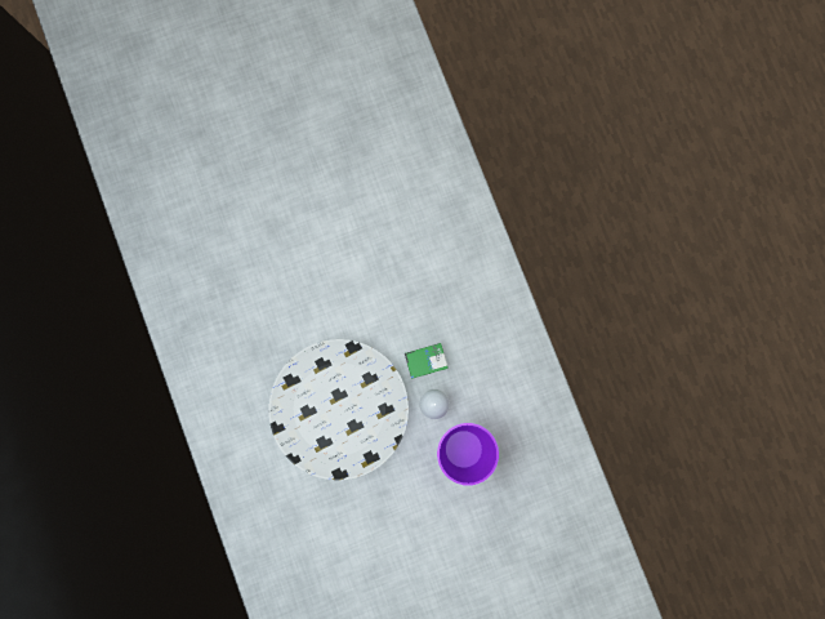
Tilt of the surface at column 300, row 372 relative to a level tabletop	21 deg
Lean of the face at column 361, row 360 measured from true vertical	69 deg
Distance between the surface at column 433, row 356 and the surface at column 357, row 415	139 mm
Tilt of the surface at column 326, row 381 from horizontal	0 deg
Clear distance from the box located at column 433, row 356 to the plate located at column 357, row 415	13 mm
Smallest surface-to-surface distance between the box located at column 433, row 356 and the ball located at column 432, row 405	23 mm
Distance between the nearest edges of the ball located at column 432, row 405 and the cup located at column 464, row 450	24 mm
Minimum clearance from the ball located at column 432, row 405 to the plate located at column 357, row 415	16 mm
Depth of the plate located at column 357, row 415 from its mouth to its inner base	13 mm
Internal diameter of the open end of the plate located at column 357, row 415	193 mm
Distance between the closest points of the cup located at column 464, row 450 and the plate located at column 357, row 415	56 mm
